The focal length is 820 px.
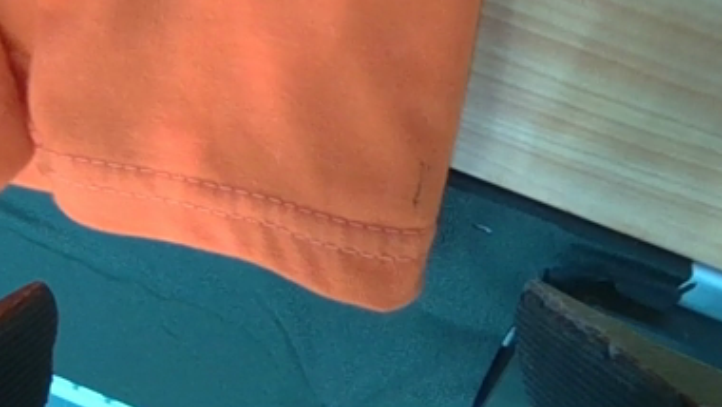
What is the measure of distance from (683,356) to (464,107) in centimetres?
7.2

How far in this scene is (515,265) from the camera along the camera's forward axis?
0.184 meters

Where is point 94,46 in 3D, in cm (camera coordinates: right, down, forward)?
(-5.4, -3.2, 16.2)

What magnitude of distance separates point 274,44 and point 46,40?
0.048m

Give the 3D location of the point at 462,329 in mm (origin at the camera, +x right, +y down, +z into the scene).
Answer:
(24, 30, 198)

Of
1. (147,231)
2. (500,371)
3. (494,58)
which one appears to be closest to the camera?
(494,58)

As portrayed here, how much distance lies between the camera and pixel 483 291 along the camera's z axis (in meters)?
0.191

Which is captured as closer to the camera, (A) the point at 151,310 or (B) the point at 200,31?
(B) the point at 200,31

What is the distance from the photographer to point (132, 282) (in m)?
0.214

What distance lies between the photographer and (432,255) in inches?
7.42

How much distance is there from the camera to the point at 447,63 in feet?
0.501

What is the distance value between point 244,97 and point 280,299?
6.0 cm

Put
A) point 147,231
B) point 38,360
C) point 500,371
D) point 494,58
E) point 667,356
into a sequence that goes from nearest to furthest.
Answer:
1. point 667,356
2. point 38,360
3. point 494,58
4. point 147,231
5. point 500,371

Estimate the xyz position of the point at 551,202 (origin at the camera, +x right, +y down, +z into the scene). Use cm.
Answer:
(3.9, 0.0, 17.4)

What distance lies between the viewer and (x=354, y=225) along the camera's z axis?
170 mm

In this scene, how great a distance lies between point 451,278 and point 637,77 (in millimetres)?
63

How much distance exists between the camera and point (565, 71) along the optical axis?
0.509 ft

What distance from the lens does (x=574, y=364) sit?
0.399 ft

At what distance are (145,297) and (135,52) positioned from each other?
0.078 metres

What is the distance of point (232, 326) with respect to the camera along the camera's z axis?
214 millimetres

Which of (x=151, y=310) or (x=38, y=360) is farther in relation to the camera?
(x=151, y=310)

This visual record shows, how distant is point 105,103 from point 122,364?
0.322ft

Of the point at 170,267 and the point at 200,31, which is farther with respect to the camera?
the point at 170,267
